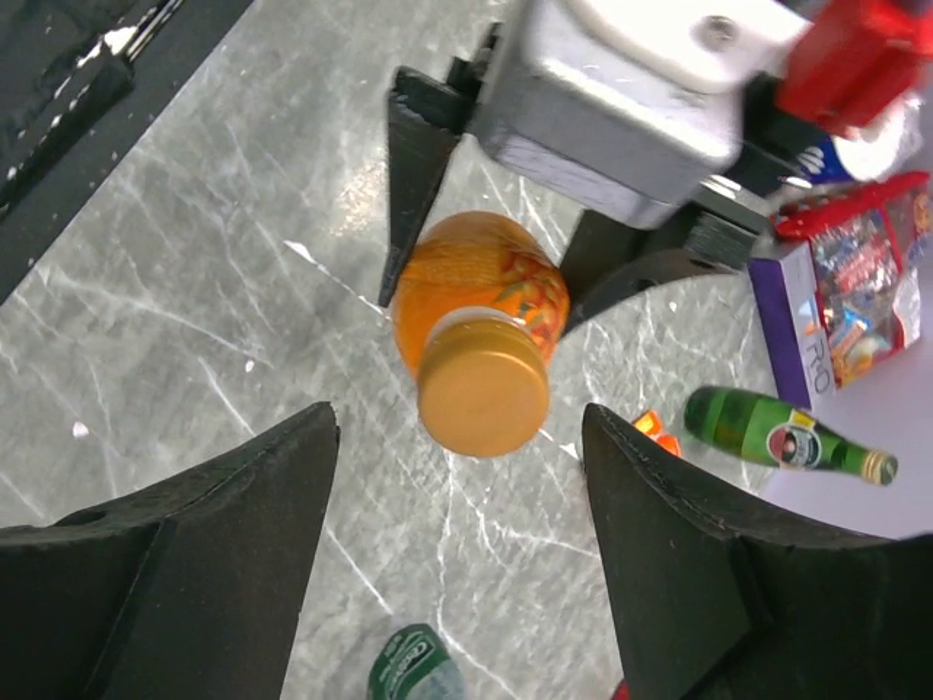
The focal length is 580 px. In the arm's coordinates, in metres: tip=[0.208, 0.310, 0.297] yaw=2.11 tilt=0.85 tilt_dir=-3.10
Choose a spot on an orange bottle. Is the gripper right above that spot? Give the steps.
Orange bottle: pixel (481, 305)
Where the gripper would land: (428, 401)
Error right in the picture ≈ 0.025 m
Error up in the picture ≈ 0.026 m
Picture right, in the arm's axes = (cos(yaw), sin(yaw)) = (cos(2.11), sin(2.11)) = (-0.513, 0.858)
Picture up, in the arm's axes = (-sin(yaw), cos(yaw)) = (-0.858, -0.513)
Move = error right * picture right + error up * picture up = 0.025 * (-0.513, 0.858) + 0.026 * (-0.858, -0.513) = (-0.035, 0.008) m
Target = tip + move = (0.208, 0.310) + (-0.035, 0.008) = (0.173, 0.318) m
Length of the move = sqrt((-0.035)^2 + 0.008^2) = 0.036 m
Lined up (within 0.02 m)? 0.036 >= 0.02, so no
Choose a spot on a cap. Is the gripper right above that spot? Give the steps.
Cap: pixel (484, 394)
Where the gripper would land: (428, 401)
Error right in the picture ≈ 0.014 m
Error up in the picture ≈ 0.002 m
Picture right, in the arm's axes = (cos(yaw), sin(yaw)) = (cos(2.11), sin(2.11)) = (-0.513, 0.858)
Picture up, in the arm's axes = (-sin(yaw), cos(yaw)) = (-0.858, -0.513)
Move = error right * picture right + error up * picture up = 0.014 * (-0.513, 0.858) + 0.002 * (-0.858, -0.513) = (-0.009, 0.011) m
Target = tip + move = (0.208, 0.310) + (-0.009, 0.011) = (0.199, 0.321) m
Length of the move = sqrt((-0.009)^2 + 0.011^2) = 0.014 m
Lined up (within 0.02 m)? 0.014 < 0.02, so yes
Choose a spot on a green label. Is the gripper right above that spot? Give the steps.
Green label: pixel (413, 652)
Where the gripper would land: (428, 401)
Error right in the picture ≈ 0.073 m (measured parallel to the ground, though from here the point appears left of the landing spot)
Error up in the picture ≈ -0.246 m
Picture right, in the arm's axes = (cos(yaw), sin(yaw)) = (cos(2.11), sin(2.11)) = (-0.513, 0.858)
Picture up, in the arm's axes = (-sin(yaw), cos(yaw)) = (-0.858, -0.513)
Move = error right * picture right + error up * picture up = 0.073 * (-0.513, 0.858) + (-0.246) * (-0.858, -0.513) = (0.174, 0.189) m
Target = tip + move = (0.208, 0.310) + (0.174, 0.189) = (0.382, 0.499) m
Length of the move = sqrt(0.174^2 + 0.189^2) = 0.257 m
Lined up (within 0.02 m)? 0.257 >= 0.02, so no
